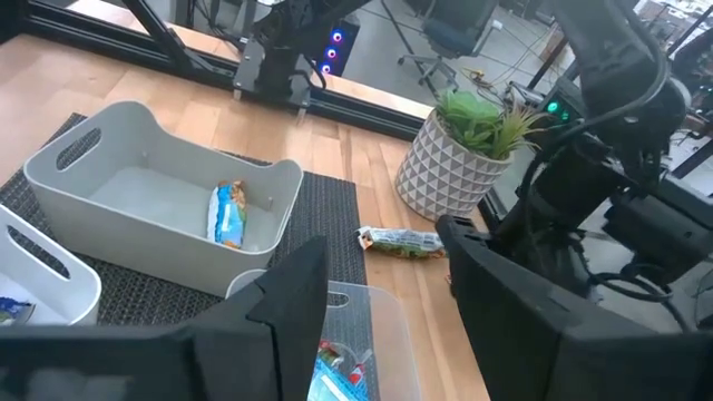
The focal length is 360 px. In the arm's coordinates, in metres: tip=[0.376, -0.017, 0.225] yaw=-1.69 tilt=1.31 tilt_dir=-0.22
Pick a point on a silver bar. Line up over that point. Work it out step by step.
Silver bar: pixel (402, 241)
Spot straight below the gripper: below the image
Gap right in the image ≈ 0.120 m
Gap up in the image ≈ 0.248 m
Image right, in the arm's axes = (cos(yaw), sin(yaw)) = (cos(-1.69), sin(-1.69)) = (-0.119, -0.993)
Image up, in the arm's axes = (-sin(yaw), cos(yaw)) = (0.993, -0.119)
Move = gap right × image right + gap up × image up = 0.120 × (-0.119, -0.993) + 0.248 × (0.993, -0.119) = (0.232, -0.149) m
Target = tip + move = (0.376, -0.017) + (0.232, -0.149) = (0.608, -0.166) m
Length of the move = √(0.232² + (-0.149)²) = 0.276 m
Already lined up (within 0.02 m)? 0.276 ≥ 0.02, so no
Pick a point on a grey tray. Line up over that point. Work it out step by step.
Grey tray: pixel (146, 206)
Spot straight below the gripper: below the image
Gap right in the image ≈ -0.162 m
Gap up in the image ≈ 0.211 m
Image right, in the arm's axes = (cos(yaw), sin(yaw)) = (cos(-1.69), sin(-1.69)) = (-0.119, -0.993)
Image up, in the arm's axes = (-sin(yaw), cos(yaw)) = (0.993, -0.119)
Move = gap right × image right + gap up × image up = -0.162 × (-0.119, -0.993) + 0.211 × (0.993, -0.119) = (0.229, 0.136) m
Target = tip + move = (0.376, -0.017) + (0.229, 0.136) = (0.605, 0.119) m
Length of the move = √(0.229² + 0.136²) = 0.266 m
Already lined up (within 0.02 m)? 0.266 ≥ 0.02, so no
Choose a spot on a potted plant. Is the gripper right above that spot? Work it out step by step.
Potted plant: pixel (474, 150)
Spot straight below the gripper: below the image
Gap right in the image ≈ 0.186 m
Gap up in the image ≈ 0.342 m
Image right, in the arm's axes = (cos(yaw), sin(yaw)) = (cos(-1.69), sin(-1.69)) = (-0.119, -0.993)
Image up, in the arm's axes = (-sin(yaw), cos(yaw)) = (0.993, -0.119)
Move = gap right × image right + gap up × image up = 0.186 × (-0.119, -0.993) + 0.342 × (0.993, -0.119) = (0.317, -0.225) m
Target = tip + move = (0.376, -0.017) + (0.317, -0.225) = (0.693, -0.242) m
Length of the move = √(0.317² + (-0.225)²) = 0.389 m
Lined up (within 0.02 m)? 0.389 ≥ 0.02, so no
